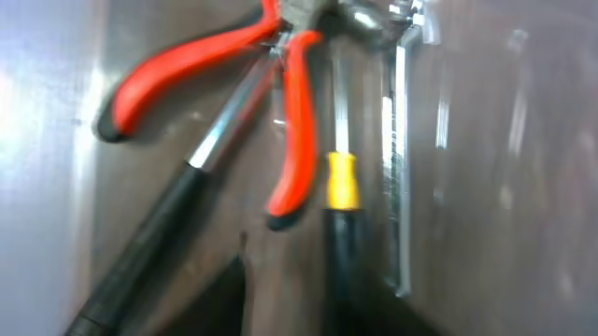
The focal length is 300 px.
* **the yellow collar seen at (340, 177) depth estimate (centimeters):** 14.0
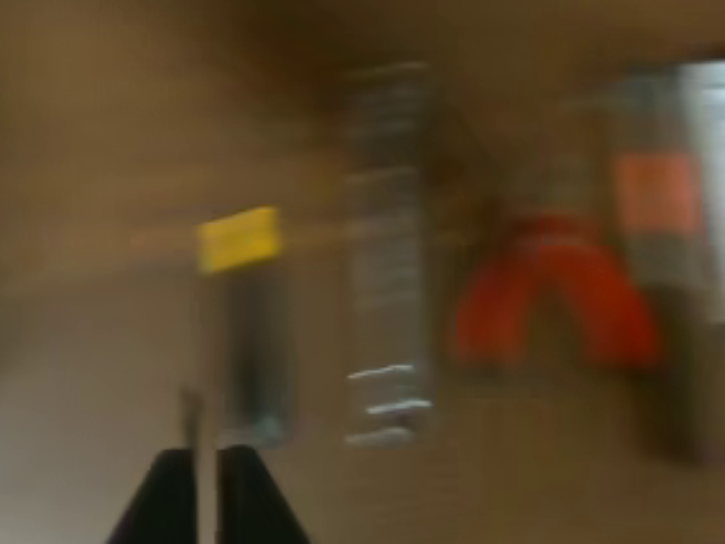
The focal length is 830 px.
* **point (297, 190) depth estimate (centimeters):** 38.0
